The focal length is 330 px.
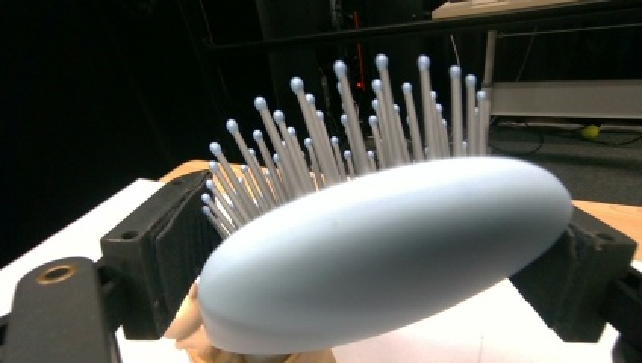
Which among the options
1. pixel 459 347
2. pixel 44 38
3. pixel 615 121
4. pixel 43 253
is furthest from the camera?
pixel 615 121

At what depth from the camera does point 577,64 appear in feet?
4.089

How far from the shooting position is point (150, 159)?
1306 mm

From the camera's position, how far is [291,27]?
1.397m

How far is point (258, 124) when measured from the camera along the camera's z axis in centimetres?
146.3

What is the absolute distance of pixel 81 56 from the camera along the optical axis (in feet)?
3.439

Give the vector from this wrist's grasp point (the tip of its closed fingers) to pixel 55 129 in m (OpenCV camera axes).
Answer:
(-0.826, -0.167, 0.893)

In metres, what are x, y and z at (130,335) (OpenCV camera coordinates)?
(-0.042, 0.034, 0.072)

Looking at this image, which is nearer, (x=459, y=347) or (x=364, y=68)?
(x=459, y=347)

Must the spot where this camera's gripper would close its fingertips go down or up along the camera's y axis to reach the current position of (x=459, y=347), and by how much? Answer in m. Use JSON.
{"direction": "down", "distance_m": 0.103}

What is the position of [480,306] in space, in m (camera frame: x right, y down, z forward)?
(0.116, 0.090, 0.236)

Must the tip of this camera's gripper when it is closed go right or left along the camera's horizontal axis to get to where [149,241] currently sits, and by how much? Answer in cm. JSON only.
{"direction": "left", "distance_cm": 4.5}

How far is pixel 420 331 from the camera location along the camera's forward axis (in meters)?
0.229

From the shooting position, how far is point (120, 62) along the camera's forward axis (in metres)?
1.156

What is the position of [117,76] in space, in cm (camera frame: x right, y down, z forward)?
(-71.9, -37.2, 115.6)

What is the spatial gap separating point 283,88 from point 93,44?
665 millimetres

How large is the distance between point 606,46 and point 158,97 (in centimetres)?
168.8

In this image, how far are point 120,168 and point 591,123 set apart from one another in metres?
2.106

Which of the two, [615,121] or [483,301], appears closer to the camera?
[483,301]

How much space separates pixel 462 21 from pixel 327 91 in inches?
36.44

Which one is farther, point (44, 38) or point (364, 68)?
point (364, 68)

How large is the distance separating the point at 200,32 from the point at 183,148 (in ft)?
1.597

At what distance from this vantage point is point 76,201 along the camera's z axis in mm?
1080

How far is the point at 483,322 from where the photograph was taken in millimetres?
225

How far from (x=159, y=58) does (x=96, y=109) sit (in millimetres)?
322

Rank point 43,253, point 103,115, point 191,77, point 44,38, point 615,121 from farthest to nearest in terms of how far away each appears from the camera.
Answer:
point 615,121 → point 191,77 → point 103,115 → point 44,38 → point 43,253

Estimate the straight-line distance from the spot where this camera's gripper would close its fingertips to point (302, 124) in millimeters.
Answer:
1410
